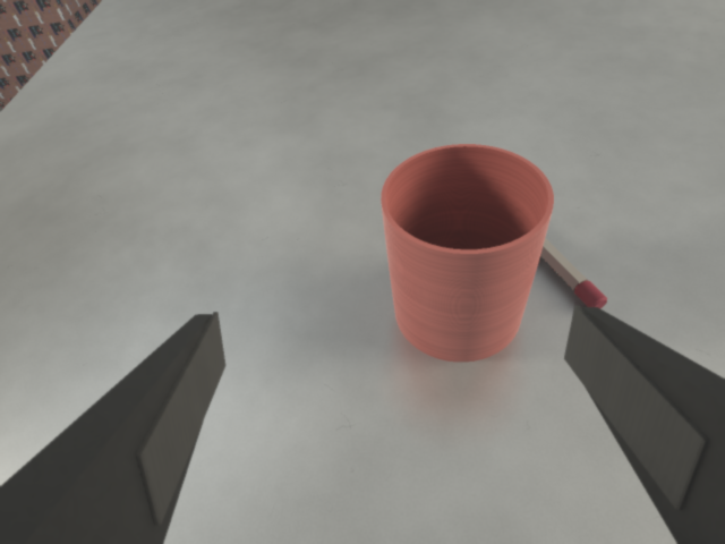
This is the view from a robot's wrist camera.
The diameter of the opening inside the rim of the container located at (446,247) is 59 millimetres.
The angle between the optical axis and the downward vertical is 42 degrees.
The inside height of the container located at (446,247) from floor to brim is 69 millimetres.
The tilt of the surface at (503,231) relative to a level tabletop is 89 degrees.
